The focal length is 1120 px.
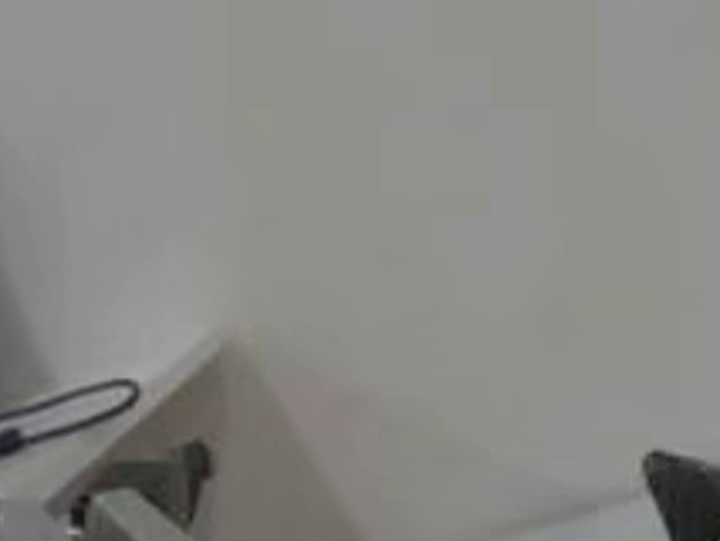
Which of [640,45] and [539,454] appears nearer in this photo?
[640,45]

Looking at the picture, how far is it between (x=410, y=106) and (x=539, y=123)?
3.35 inches

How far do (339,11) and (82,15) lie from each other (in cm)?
18.9

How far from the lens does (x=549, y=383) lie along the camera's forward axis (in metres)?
0.75

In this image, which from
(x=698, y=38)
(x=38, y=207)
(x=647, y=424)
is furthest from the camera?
(x=38, y=207)

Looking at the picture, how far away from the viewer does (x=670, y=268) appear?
0.70m

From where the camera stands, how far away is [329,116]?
74.3cm

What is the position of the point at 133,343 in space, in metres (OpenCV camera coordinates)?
(-0.166, 0.052, 0.826)

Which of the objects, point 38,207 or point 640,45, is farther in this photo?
point 38,207

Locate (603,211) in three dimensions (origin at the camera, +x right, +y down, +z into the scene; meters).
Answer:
(0.156, -0.038, 0.709)

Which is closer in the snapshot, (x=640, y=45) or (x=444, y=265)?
(x=640, y=45)

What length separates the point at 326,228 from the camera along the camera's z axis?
763mm

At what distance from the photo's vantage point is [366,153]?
0.74 m

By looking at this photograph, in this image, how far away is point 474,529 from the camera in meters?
0.79

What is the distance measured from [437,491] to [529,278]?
169 millimetres

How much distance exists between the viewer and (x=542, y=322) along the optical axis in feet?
2.42

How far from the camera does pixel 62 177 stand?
81.0 centimetres

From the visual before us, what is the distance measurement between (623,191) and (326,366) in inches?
9.46

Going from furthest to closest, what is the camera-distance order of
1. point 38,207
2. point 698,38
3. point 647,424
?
point 38,207, point 647,424, point 698,38

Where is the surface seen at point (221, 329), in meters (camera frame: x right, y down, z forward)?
(-0.099, 0.041, 0.805)

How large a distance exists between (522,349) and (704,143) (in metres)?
0.18

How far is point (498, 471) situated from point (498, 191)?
0.640 ft

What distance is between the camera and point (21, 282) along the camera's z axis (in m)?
0.84
